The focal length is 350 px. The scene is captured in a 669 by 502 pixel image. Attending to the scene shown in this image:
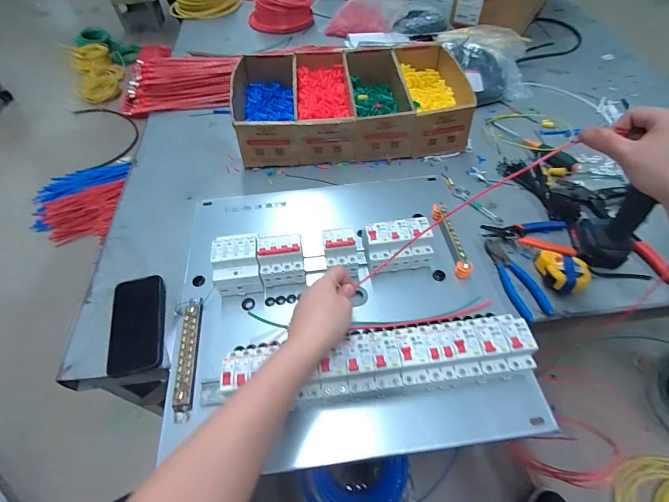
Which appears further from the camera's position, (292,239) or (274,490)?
(274,490)

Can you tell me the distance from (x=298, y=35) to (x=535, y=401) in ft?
4.511

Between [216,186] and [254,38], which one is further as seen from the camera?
[254,38]

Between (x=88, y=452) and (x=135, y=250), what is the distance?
81.3 cm

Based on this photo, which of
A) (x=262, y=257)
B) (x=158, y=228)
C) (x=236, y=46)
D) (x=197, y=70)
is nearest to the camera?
(x=262, y=257)

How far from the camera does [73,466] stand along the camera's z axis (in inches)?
41.07

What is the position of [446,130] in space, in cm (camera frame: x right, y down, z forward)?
(24.7, -26.6, 77.9)

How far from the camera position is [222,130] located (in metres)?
0.897

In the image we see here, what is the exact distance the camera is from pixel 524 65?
109.7 centimetres

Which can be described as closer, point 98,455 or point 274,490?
point 274,490

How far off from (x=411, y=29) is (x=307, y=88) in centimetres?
59.0

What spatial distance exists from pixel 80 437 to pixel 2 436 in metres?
0.183

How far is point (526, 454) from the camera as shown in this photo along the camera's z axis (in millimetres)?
836

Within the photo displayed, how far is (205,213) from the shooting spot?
0.724 m

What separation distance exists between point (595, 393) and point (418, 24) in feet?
4.163

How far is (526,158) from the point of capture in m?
0.810

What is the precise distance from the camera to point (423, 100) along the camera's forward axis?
87.9cm

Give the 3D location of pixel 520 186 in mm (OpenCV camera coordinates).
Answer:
(402, -139, 762)

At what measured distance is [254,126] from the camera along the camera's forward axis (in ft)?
2.452

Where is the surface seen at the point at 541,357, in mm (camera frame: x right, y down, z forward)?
(587, 302, 999)

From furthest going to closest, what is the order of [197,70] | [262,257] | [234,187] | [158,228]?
[197,70] > [234,187] > [158,228] > [262,257]

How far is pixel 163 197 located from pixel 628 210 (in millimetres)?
881

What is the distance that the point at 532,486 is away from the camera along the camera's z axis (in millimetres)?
800
